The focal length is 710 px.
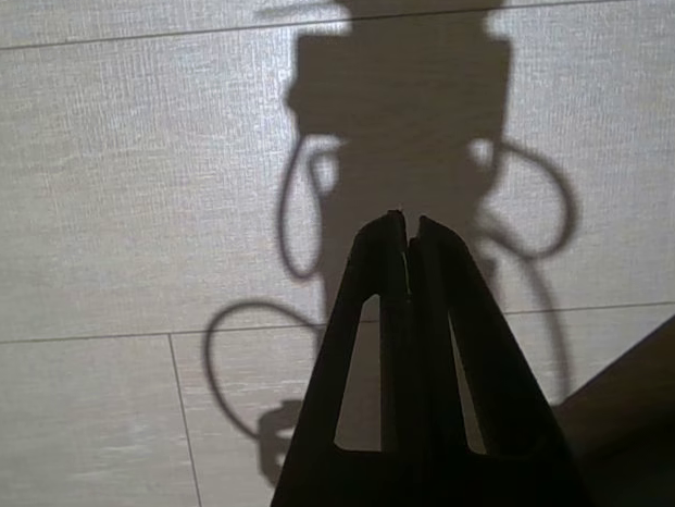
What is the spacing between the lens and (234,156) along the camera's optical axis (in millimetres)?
452

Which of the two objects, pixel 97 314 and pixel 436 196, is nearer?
pixel 436 196

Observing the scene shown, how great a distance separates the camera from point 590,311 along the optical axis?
0.478 metres

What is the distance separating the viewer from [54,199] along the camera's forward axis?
1.527 feet

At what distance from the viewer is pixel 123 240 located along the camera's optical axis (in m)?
0.473

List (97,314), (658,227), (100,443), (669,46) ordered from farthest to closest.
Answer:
(100,443) → (97,314) → (658,227) → (669,46)

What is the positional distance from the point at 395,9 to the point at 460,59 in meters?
0.049

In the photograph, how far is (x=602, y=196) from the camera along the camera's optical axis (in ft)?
1.485

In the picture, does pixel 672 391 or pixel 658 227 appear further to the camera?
pixel 672 391

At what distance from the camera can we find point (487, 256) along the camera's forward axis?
1.534 feet

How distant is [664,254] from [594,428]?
136 mm

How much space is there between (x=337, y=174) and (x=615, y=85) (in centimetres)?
17.8

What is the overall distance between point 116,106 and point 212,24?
7.9 cm

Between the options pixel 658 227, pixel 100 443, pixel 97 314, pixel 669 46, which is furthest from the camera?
pixel 100 443

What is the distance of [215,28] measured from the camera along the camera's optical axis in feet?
1.401

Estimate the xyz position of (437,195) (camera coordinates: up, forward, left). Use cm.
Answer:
(3.8, 45.6, -6.4)

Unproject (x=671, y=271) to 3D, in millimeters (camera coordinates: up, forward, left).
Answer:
(-12, 467, -221)

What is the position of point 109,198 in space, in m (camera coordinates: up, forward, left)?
(0.036, 0.463, 0.149)

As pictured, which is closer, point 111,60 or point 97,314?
point 111,60

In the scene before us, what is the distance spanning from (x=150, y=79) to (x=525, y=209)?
24.9 centimetres

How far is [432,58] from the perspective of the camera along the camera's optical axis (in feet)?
1.405

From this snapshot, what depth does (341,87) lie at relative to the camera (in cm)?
43.5

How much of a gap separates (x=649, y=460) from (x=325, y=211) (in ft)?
0.921
